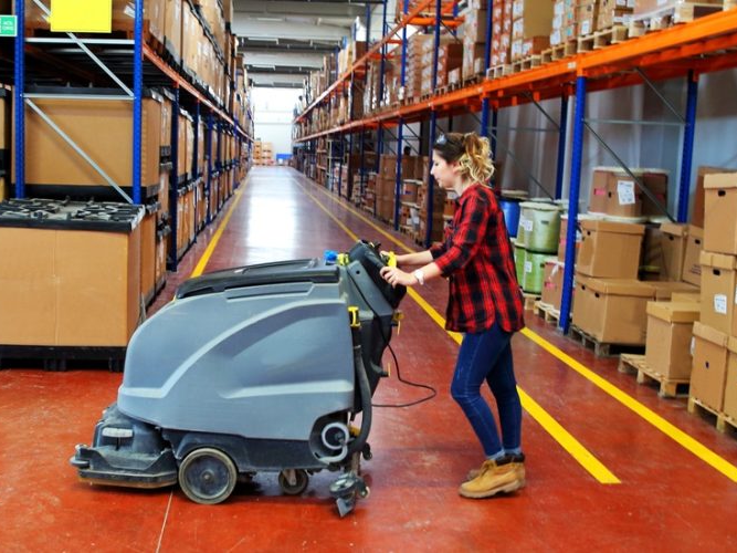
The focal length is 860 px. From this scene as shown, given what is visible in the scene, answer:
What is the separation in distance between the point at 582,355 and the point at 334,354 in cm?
403

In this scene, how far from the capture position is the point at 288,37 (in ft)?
112

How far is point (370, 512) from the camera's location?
3831 mm

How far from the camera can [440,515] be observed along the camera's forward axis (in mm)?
3845

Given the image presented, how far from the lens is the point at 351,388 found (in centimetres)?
359

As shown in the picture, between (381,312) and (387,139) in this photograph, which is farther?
(387,139)

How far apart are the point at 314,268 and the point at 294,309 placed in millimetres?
263

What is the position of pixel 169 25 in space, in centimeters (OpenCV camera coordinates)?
(-198, -249, 842)

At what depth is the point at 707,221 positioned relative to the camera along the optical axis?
559cm

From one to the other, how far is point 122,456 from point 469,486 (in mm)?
1607

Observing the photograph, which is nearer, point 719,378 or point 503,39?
point 719,378

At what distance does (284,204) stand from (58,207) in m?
16.4

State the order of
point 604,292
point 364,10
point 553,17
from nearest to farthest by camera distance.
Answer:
point 604,292 < point 553,17 < point 364,10

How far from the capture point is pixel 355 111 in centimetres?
2213

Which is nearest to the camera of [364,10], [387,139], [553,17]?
[553,17]

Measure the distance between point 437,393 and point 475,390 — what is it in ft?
6.31

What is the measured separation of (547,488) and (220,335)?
71.9 inches

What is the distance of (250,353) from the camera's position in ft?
11.7

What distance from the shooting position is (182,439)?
371 centimetres

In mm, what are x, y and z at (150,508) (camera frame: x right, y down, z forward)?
(-949, 1011, 3679)

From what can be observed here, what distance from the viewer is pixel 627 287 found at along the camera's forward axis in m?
6.96

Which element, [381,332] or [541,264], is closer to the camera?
[381,332]

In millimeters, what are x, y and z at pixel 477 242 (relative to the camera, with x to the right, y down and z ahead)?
(474, -147, 3806)
